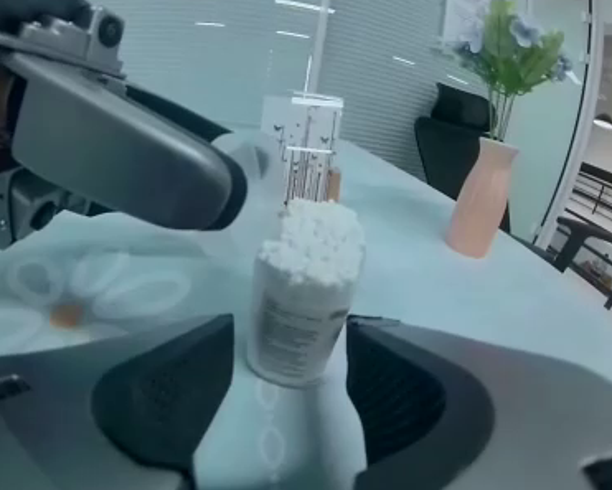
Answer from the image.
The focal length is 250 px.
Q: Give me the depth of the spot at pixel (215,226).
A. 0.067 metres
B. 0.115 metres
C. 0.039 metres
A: A
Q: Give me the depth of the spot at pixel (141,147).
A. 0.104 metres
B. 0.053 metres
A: B
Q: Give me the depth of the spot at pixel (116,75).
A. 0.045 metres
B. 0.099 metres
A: B
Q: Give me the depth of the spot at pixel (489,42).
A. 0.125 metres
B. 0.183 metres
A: B
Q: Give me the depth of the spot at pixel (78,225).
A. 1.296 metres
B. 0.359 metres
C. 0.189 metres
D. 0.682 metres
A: C
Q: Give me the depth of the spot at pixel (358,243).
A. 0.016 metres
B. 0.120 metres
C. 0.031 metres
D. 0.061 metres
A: B
